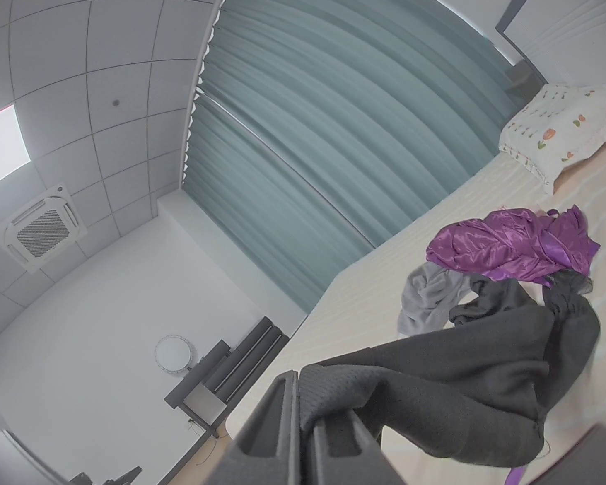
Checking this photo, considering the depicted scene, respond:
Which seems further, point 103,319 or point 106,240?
point 106,240

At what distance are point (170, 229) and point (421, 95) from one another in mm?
3471

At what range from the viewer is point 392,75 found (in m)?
1.16

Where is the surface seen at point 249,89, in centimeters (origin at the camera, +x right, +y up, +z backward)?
(-47.2, 140.7, -171.5)

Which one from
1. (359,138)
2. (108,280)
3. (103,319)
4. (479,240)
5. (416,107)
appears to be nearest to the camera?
(479,240)

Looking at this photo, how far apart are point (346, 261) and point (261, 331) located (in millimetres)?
1484

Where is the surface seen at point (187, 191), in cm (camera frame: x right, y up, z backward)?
(-180.2, 83.0, -310.8)

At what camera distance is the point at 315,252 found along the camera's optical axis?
2.35 metres

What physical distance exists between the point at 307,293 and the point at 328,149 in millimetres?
1817

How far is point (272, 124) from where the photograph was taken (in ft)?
5.94

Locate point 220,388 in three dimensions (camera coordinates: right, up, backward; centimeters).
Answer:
(-97.0, -168.8, -206.6)

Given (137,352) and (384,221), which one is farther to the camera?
(137,352)

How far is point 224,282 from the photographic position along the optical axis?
9.540ft

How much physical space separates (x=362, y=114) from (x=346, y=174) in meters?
0.48

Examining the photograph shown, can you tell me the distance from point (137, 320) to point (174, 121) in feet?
8.33

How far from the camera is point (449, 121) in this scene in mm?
1129

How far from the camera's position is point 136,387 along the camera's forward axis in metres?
1.85

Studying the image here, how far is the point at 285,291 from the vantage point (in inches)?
119.94

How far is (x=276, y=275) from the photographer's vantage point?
2.96 metres

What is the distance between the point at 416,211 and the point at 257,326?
230.2 centimetres

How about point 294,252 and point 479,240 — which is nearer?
point 479,240

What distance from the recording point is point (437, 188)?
4.526 ft

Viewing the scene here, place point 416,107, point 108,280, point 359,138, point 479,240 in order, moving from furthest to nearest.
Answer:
point 108,280 → point 359,138 → point 416,107 → point 479,240
